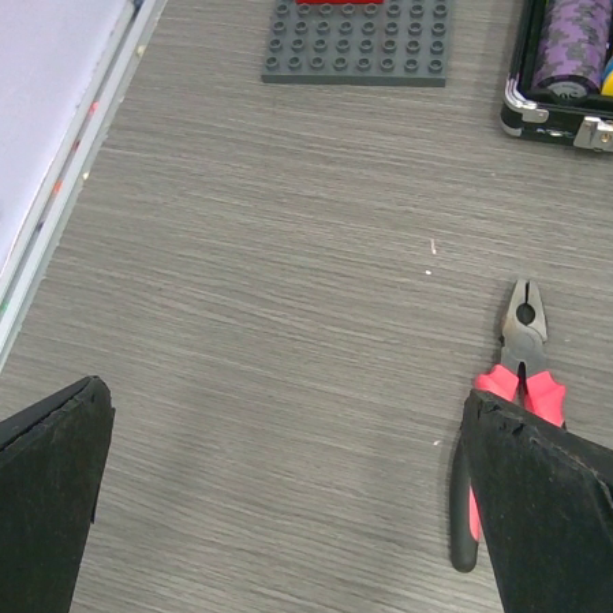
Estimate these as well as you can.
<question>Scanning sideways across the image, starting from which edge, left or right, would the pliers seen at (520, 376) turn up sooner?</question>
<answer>right</answer>
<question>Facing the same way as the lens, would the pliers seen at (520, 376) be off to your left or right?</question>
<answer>right</answer>
